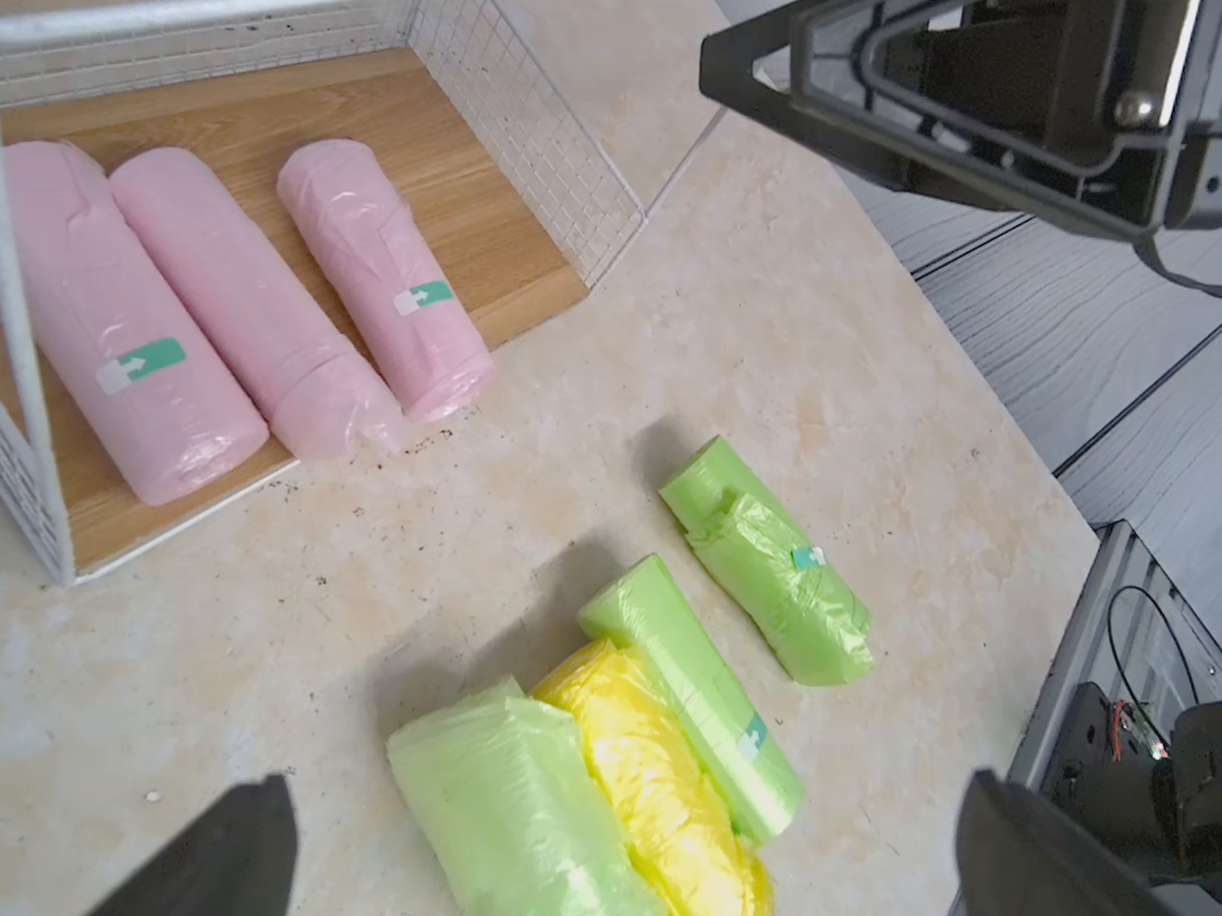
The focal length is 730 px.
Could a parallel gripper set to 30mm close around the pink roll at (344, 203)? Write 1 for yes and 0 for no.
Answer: 0
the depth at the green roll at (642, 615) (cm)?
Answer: About 34.2cm.
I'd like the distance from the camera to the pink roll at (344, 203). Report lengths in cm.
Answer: About 33.7cm.
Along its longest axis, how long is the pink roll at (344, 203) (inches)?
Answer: About 5.2in.
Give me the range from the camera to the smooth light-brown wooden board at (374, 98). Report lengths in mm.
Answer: About 430mm.
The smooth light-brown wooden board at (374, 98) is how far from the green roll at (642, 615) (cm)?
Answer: About 31.4cm.
